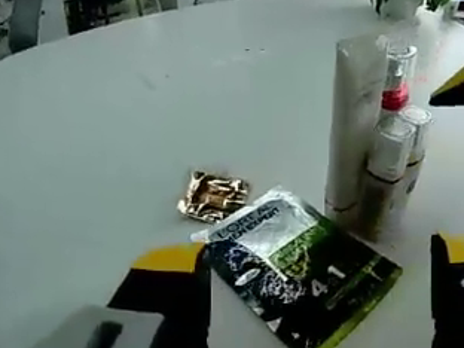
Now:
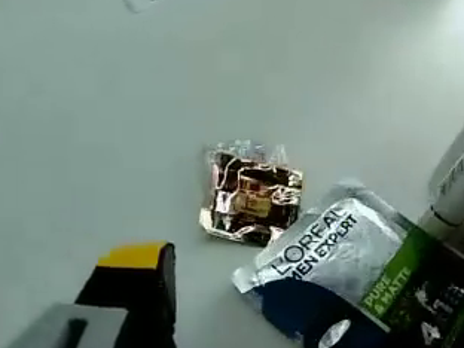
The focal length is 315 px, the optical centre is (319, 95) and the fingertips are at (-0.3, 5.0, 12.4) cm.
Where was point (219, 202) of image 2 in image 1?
[193, 199]
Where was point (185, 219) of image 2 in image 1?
[171, 208]
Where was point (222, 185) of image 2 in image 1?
[196, 189]
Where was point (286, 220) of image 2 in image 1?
[235, 210]
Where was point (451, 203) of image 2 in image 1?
[329, 191]
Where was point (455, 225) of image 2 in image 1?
[342, 210]
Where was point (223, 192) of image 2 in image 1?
[196, 193]
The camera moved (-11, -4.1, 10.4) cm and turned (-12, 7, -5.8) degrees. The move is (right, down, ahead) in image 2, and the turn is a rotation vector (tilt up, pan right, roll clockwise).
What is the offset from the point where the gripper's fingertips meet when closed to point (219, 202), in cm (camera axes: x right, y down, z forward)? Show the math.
Same point in image 1: (193, 199)
Lens distortion: large, but it has little effect on this depth
With the camera's turn undone = (193, 199) rotated by (12, -7, 5.8) degrees = (145, 118)
Parallax in y = 118 - 202 = -84 px
Pixels from centre = 118 - 95 = 23 px
Depth = (focal length × move down - pixels from centre × move ahead) / parallax = (315 × (-4.1) - 23 × 10.4) / (-84) = (-1291.5 - 239.2) / (-84) = -1530.7 / (-84) = 18.2 cm
Right of the camera ≈ -6.2 cm
Down from the camera ≈ 6.7 cm
Offset = (right, down, depth) - fingertips = (-6.2, 6.7, 18.2) - (-0.3, 5.0, 12.4) = (-5.9, 1.7, 5.8) cm
Between the fingers? no
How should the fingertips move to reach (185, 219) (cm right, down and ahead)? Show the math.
Same point in image 1: (171, 208)
Lens distortion: large, but it has little effect on this depth
With the camera's turn undone = (171, 208) rotated by (12, -7, 5.8) degrees = (122, 125)
Parallax in y = 125 - 219 = -94 px
Pixels from centre = 125 - 95 = 30 px
Depth = (focal length × move down - pixels from centre × move ahead) / parallax = (315 × (-4.1) - 30 × 10.4) / (-94) = (-1291.5 - 312) / (-94) = -1603.5 / (-94) = 17.1 cm
Right of the camera ≈ -8.2 cm
Down from the camera ≈ 7.6 cm
Offset = (right, down, depth) - fingertips = (-8.2, 7.6, 17.1) - (-0.3, 5.0, 12.4) = (-7.9, 2.6, 4.7) cm
Between the fingers? no
